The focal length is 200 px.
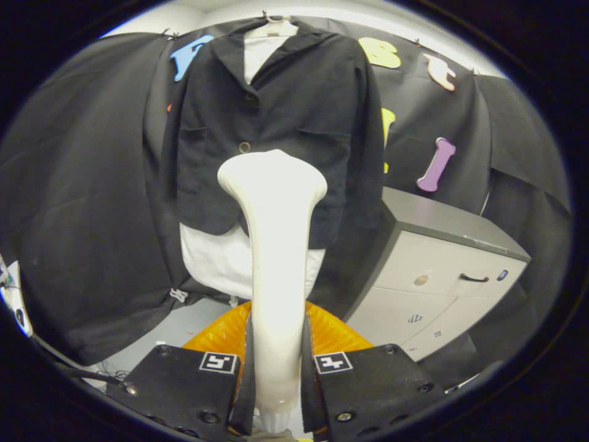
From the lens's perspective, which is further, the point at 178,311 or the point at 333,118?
the point at 178,311

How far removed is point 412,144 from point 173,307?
5.789ft

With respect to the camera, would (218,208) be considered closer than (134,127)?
Yes

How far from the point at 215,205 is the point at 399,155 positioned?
28.24 inches

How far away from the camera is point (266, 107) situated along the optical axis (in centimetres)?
28.8

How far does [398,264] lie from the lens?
31.0 centimetres

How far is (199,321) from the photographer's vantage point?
3.468 feet

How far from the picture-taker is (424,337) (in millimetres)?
385

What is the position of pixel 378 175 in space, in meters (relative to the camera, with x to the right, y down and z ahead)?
(0.152, -0.093, 0.326)

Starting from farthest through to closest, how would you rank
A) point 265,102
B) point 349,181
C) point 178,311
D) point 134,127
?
point 178,311, point 134,127, point 349,181, point 265,102

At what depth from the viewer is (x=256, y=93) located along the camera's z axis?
27.2 centimetres

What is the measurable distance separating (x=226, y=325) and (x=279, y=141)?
0.308 meters

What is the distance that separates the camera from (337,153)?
305 mm

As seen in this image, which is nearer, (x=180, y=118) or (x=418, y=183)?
(x=180, y=118)

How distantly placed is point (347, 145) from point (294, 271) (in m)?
0.267

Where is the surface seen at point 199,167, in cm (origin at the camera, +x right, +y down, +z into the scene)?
(-17.5, -11.5, 32.7)

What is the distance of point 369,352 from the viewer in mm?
62

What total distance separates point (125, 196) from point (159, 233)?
0.350 metres

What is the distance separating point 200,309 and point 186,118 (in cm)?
135.9

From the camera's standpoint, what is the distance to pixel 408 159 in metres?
0.681

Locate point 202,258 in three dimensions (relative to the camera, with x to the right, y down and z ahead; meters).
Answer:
(-0.196, 0.091, 0.382)

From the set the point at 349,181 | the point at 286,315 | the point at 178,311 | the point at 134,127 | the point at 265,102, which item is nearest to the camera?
the point at 286,315

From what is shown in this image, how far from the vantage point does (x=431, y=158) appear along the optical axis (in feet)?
2.187
